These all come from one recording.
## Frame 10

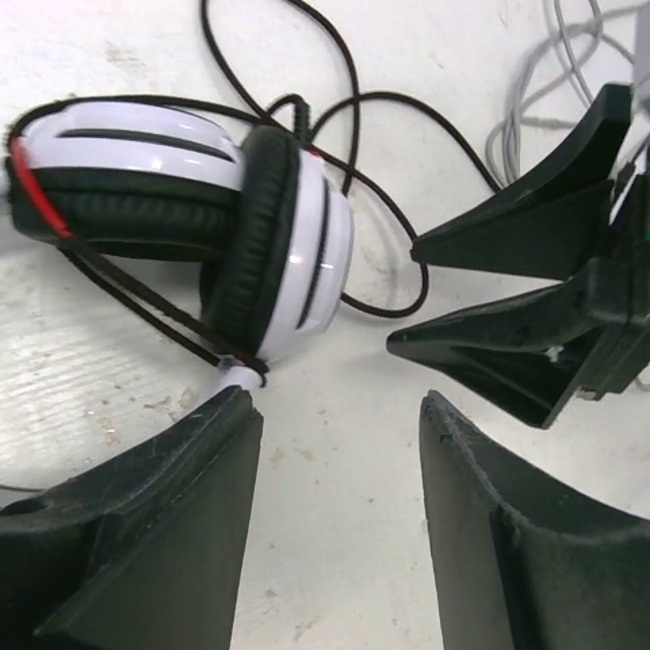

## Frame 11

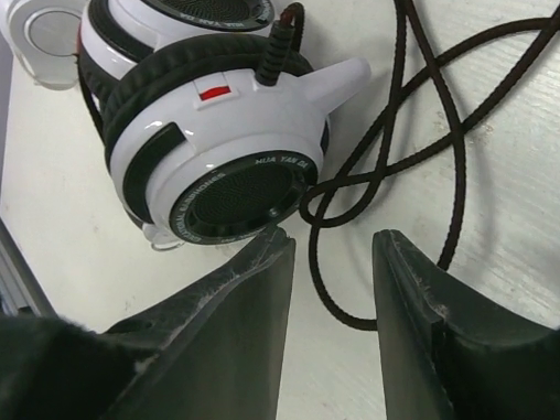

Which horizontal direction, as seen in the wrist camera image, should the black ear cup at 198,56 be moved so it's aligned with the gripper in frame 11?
right
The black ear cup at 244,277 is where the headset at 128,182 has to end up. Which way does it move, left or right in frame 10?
right
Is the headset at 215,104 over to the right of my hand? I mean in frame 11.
no
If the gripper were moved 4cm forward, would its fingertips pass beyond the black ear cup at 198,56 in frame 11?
no
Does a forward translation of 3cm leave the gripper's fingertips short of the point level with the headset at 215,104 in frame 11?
yes
